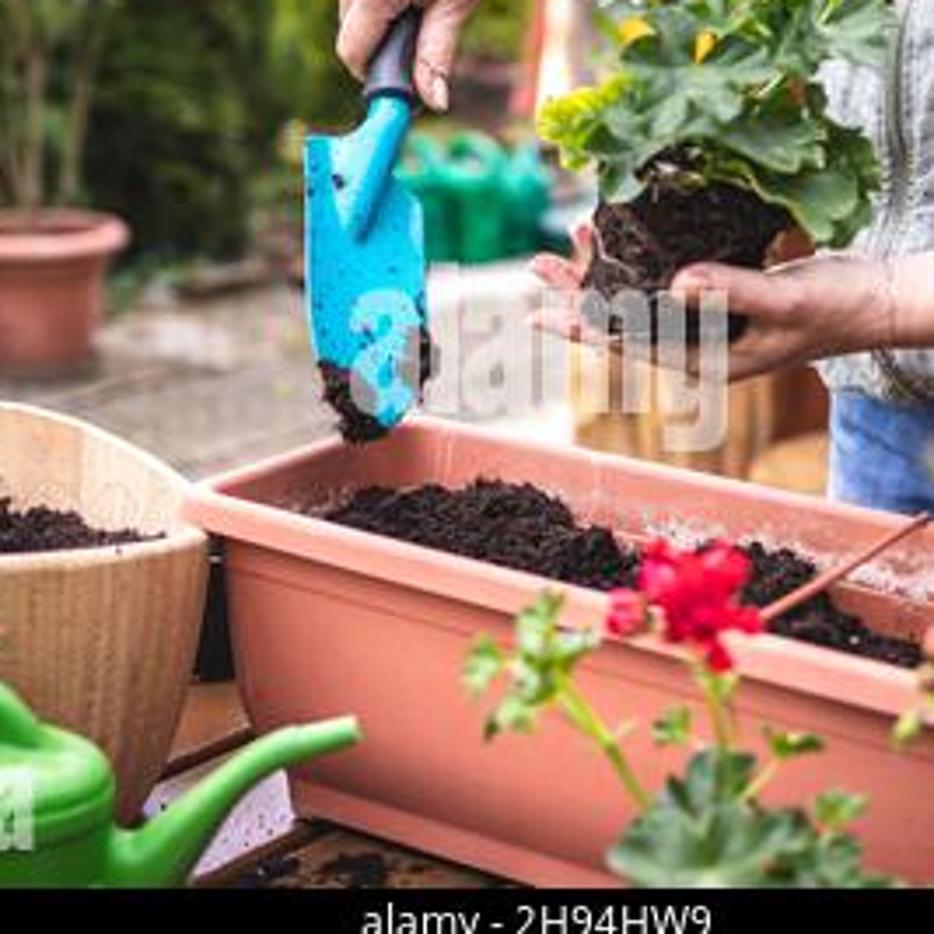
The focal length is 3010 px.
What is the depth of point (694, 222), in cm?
173.3
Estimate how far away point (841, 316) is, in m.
1.710
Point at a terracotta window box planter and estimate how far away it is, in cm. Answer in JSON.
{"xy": [550, 778], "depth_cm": 161.2}
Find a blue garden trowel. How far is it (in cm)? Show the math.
Pixel: (369, 253)
Endpoints: (362, 439), (397, 19)
Size in pixels = √((397 - 362)² + (439 - 19)²) = 421 px
Real size ≈ 25.6 cm
Depth = focal length · real size / size in pixels = 3010 · 25.6 / 421 = 183.0 cm
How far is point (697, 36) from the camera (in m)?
1.641
